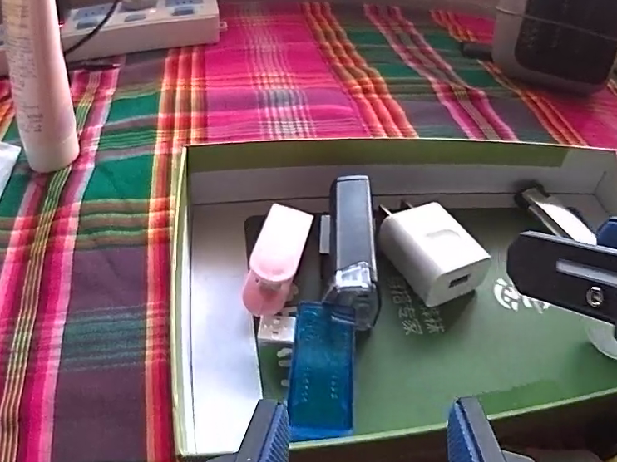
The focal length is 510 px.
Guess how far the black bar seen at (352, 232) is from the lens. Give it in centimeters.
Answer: 20.2 centimeters
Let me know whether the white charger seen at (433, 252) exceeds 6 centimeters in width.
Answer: Nope
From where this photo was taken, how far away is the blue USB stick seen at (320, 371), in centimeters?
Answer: 17.1 centimeters
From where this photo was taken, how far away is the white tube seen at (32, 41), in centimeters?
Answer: 19.0 centimeters
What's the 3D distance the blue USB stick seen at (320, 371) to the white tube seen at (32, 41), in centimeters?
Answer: 20.8 centimeters
